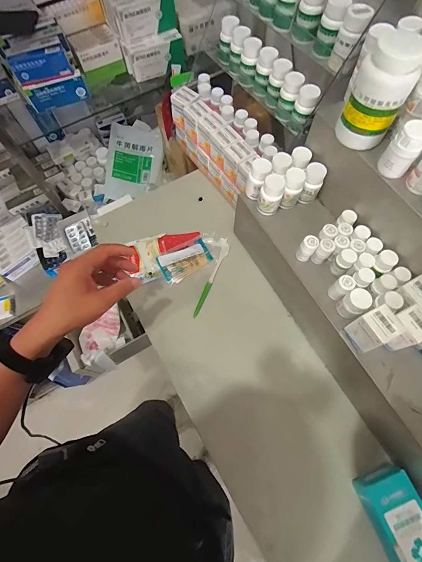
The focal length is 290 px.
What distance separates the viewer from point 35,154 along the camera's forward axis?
94.3 centimetres

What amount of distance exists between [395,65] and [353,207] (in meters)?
0.191

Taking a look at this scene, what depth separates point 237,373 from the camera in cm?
54.3

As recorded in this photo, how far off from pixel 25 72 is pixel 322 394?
35.56 inches

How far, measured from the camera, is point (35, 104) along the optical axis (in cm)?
70.2

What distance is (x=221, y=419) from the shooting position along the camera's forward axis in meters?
0.518

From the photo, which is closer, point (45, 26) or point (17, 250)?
point (45, 26)

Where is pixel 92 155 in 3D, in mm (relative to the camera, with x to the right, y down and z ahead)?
(-396, -419, 969)

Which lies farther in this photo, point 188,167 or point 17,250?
point 17,250

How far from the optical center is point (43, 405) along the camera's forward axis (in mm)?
1402

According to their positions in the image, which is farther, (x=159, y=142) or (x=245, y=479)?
(x=159, y=142)

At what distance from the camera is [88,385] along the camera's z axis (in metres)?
1.446

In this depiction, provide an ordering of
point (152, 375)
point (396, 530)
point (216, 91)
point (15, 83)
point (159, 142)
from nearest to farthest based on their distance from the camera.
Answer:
point (396, 530) → point (216, 91) → point (15, 83) → point (159, 142) → point (152, 375)

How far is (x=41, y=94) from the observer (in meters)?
0.677

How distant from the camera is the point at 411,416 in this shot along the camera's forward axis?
1.262 feet

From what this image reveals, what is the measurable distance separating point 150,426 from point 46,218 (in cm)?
67.9

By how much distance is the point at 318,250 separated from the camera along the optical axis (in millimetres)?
450

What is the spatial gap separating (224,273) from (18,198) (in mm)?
716

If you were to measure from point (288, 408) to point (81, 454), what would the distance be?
353 mm

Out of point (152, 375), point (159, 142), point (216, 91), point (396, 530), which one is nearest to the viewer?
point (396, 530)

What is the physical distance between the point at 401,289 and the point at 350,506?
1.131 ft

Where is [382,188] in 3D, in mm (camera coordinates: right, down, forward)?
(249, -134, 423)

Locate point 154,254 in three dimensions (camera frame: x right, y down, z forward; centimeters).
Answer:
(-12.1, -5.7, 62.4)
